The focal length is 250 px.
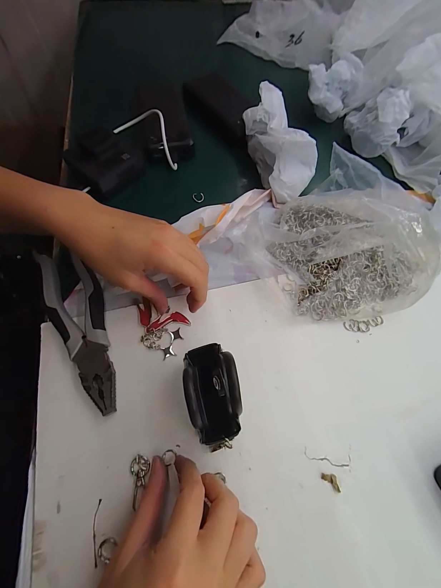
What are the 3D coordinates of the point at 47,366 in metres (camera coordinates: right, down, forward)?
(-0.170, 0.071, 0.246)

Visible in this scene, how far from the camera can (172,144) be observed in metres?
0.36

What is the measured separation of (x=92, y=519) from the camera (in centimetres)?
20.3

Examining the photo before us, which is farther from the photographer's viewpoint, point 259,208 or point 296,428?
point 259,208

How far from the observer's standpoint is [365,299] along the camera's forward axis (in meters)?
0.28

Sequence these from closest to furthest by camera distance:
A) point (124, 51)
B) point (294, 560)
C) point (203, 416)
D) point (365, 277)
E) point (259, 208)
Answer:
1. point (203, 416)
2. point (294, 560)
3. point (365, 277)
4. point (259, 208)
5. point (124, 51)

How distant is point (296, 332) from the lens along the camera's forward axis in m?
0.28

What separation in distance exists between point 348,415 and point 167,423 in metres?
0.17

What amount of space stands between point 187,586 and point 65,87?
43.45 inches

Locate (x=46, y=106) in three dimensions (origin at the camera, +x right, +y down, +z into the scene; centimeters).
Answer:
(-56.0, -60.4, 80.7)

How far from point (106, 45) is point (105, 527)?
3.095 feet

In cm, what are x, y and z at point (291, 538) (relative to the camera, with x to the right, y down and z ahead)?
(5.8, 19.8, 20.3)

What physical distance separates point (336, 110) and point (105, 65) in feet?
2.14

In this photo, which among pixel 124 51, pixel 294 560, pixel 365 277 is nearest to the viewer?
pixel 294 560

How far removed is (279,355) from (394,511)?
0.511 ft

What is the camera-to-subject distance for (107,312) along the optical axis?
274 millimetres

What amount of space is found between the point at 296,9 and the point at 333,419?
2.300 feet

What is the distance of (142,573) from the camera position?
0.15 metres

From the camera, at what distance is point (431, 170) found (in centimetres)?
33.7

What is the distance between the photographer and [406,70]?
0.31 m

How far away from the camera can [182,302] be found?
0.28m

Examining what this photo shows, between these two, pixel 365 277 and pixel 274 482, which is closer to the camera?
pixel 274 482
